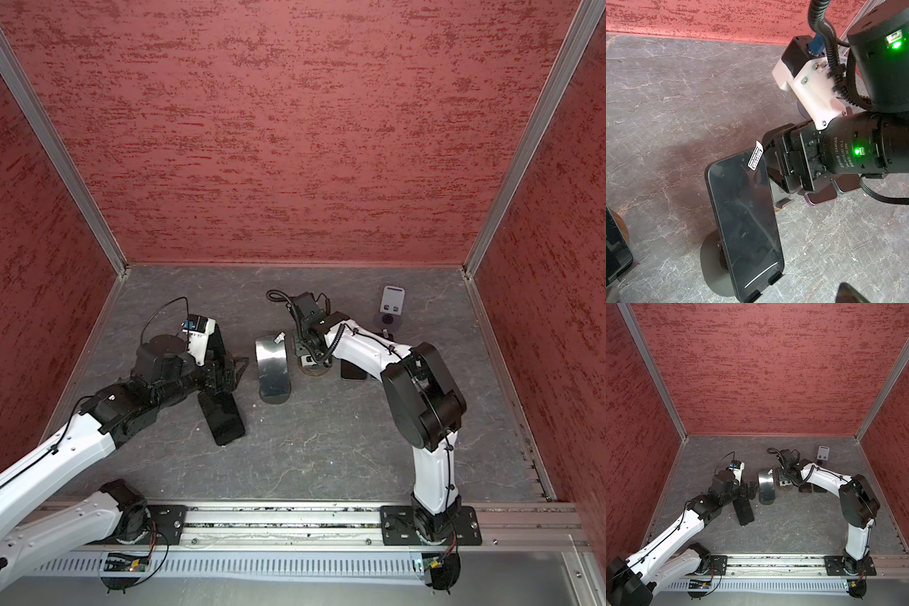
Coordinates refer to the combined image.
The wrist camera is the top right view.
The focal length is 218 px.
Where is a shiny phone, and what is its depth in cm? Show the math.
Position in the image: (744, 225)
Opposite edges: (732, 156), (762, 291)
Size in pixels = sqrt((762 - 732)^2 + (291 - 156)^2) = 138 px
Physical size ≈ 14.4 cm
Distance from the camera = focal length * physical size / size in pixels = 218 * 14.4 / 138 = 22.7 cm
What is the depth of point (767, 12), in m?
0.550
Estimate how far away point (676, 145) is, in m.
0.359
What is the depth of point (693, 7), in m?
0.474
